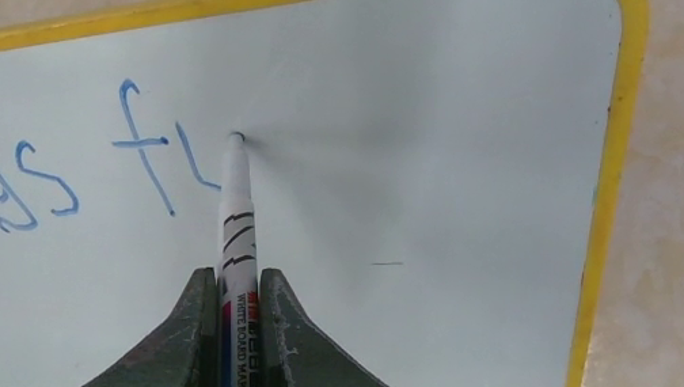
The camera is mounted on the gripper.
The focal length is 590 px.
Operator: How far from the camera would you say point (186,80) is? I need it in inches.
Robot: About 6.6 in from the camera.
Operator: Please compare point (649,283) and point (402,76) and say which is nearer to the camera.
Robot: Point (402,76).
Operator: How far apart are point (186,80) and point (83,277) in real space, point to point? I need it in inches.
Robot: That's roughly 4.6 in.
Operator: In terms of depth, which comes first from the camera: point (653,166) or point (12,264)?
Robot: Going with point (12,264).
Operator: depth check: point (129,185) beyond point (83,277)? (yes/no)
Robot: no
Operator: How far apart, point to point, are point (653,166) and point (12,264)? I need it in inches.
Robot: Estimated: 13.1 in.
